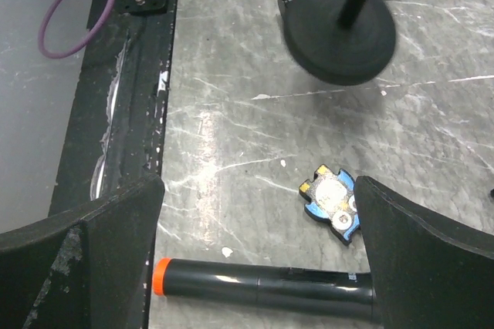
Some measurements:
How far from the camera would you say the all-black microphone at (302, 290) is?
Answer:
I'd say 27.2 cm.
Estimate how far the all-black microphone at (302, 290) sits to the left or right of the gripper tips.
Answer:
3.3 cm to the right, approximately.
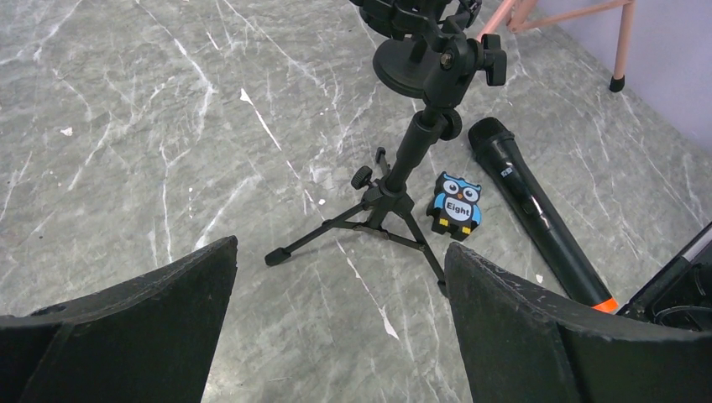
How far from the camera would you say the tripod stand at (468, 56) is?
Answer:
I'd say 18.5 cm.
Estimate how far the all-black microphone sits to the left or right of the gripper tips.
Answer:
16.8 cm to the right, approximately.
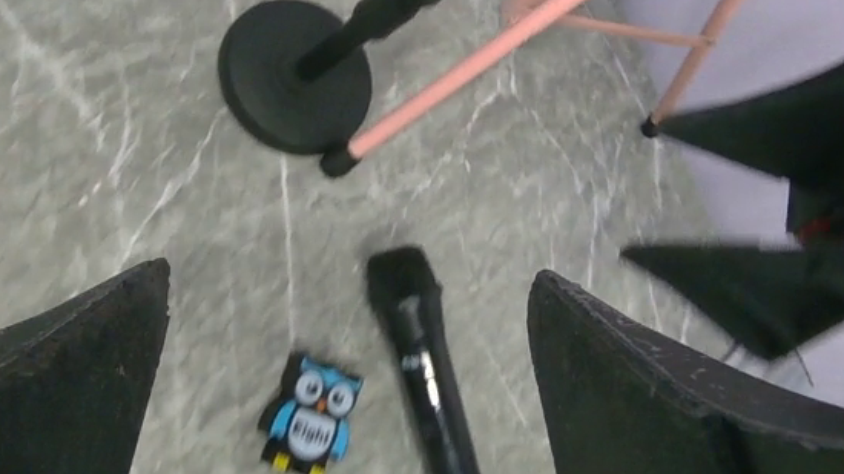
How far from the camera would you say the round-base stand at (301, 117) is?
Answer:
I'd say 44.1 cm.
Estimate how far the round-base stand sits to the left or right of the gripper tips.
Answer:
4.5 cm to the left, approximately.
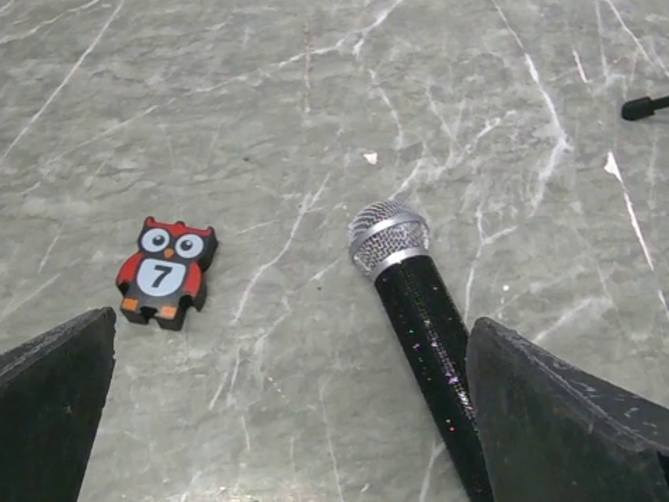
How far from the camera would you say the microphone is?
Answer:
I'd say 36.5 cm.
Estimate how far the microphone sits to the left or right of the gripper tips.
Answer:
4.9 cm to the right, approximately.
